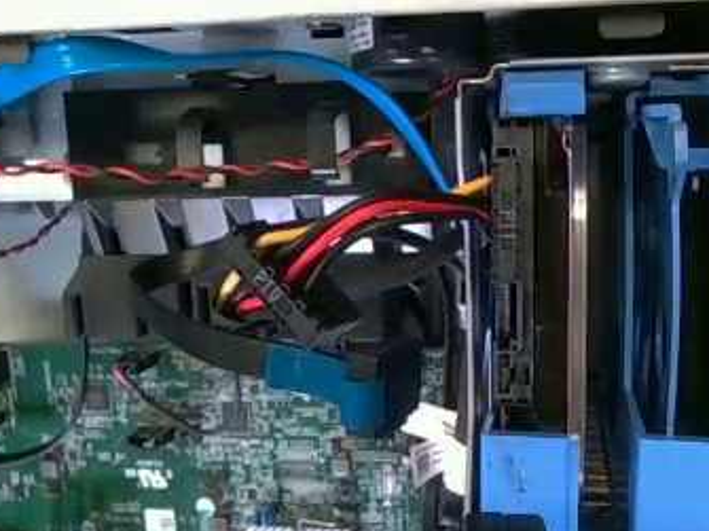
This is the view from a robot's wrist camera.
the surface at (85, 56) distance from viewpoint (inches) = 7
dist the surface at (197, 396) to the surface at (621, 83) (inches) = 9
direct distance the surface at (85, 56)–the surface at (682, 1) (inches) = 5
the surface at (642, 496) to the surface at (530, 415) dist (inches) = 1
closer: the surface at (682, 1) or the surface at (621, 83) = surface at (682, 1)
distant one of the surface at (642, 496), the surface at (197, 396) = surface at (197, 396)
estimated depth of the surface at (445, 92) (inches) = 8
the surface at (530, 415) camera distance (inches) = 7
